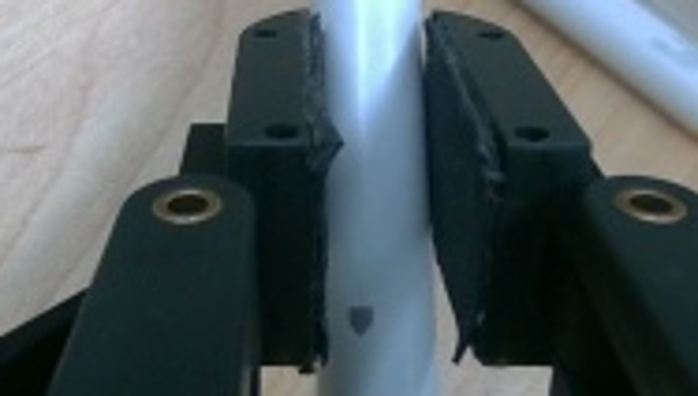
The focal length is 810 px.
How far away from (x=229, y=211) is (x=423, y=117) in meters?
0.042

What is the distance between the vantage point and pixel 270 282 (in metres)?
0.087

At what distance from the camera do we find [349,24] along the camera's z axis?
110mm

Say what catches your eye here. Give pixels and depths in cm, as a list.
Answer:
- yellow-capped marker [572,1]: 17.0 cm

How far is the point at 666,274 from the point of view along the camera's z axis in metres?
0.069

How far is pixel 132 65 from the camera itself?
161mm

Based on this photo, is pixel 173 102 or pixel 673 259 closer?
pixel 673 259

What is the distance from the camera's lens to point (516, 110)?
0.088 m

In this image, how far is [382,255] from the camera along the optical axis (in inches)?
4.04

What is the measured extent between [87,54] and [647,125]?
0.393 ft

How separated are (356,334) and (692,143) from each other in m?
0.109

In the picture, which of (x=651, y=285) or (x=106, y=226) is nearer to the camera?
(x=651, y=285)

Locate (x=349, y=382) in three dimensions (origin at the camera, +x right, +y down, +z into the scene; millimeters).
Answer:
(0, 22, 101)

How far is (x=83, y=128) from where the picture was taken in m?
0.156

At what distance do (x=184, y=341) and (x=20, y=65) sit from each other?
0.115 meters

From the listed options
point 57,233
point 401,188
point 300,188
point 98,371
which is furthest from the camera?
point 57,233

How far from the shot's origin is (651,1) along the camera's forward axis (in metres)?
0.170

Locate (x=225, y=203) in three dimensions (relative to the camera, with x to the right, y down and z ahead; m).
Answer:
(-0.012, 0.000, 0.078)
